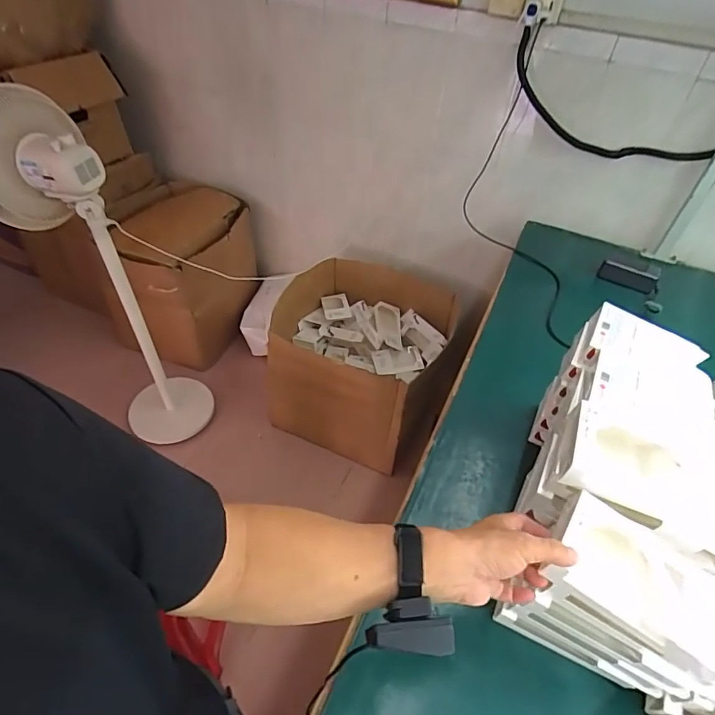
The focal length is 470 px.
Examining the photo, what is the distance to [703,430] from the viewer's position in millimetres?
593

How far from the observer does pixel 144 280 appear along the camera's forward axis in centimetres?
156.0

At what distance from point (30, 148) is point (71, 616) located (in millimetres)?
1103

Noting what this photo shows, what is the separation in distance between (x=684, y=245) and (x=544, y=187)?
1.327ft

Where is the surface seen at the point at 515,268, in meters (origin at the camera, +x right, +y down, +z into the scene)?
(0.419, -0.237, 1.243)

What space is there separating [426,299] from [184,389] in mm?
972

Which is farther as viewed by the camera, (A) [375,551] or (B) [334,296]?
(B) [334,296]

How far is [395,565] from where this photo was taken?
41.5 cm

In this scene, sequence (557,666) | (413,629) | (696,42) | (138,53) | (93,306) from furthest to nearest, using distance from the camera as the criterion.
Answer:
(93,306) → (138,53) → (696,42) → (557,666) → (413,629)

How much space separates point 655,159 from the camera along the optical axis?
1225mm

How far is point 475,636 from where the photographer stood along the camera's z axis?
0.596 metres

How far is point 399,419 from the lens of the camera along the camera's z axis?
56.10 inches

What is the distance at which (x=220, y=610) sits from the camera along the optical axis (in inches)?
15.45

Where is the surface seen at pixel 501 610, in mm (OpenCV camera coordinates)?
(179, 314, 583)

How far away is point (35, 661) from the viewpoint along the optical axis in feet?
0.637

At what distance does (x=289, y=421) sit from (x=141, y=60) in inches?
53.52

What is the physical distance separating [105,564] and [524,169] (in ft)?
4.730

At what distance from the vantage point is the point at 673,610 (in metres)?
0.451

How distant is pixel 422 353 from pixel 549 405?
96.0 centimetres

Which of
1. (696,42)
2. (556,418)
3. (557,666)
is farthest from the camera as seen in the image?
(696,42)

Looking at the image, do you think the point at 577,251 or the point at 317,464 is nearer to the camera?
the point at 577,251

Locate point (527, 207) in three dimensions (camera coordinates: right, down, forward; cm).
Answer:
(52.0, -45.9, 143.5)
